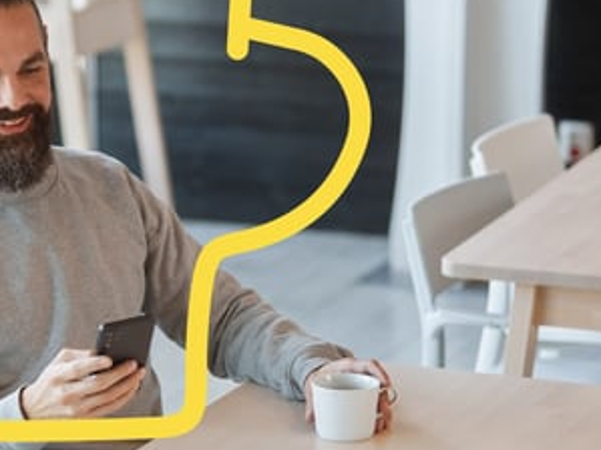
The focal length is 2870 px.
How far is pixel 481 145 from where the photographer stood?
5.11 m

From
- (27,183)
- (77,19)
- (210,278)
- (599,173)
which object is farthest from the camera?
(77,19)

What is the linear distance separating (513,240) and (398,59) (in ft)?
11.9

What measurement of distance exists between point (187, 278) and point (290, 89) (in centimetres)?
449

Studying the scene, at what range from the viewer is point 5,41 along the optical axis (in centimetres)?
287

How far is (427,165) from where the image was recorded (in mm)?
7350

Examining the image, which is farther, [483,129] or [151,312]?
[483,129]

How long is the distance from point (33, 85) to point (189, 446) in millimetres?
565

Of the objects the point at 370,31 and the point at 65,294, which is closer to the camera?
the point at 65,294

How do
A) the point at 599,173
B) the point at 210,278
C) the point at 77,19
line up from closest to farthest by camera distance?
the point at 210,278
the point at 599,173
the point at 77,19

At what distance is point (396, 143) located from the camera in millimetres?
8042

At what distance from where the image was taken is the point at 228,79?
821 cm

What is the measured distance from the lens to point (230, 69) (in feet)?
26.9

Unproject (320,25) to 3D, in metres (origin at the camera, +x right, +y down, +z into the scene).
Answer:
(0.06, -0.56, 7.99)

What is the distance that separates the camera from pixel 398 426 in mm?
3341

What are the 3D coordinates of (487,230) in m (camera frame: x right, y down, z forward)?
(0.29, 0.01, 4.43)

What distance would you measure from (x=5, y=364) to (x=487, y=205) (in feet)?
5.47

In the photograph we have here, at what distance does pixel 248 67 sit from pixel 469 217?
11.1 ft

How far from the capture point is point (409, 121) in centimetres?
736

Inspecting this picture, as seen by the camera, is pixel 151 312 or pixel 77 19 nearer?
pixel 151 312

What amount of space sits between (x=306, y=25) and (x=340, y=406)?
4751mm

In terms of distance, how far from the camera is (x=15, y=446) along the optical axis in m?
3.17

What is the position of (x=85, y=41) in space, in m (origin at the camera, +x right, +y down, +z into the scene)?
(-0.54, -0.47, 7.25)
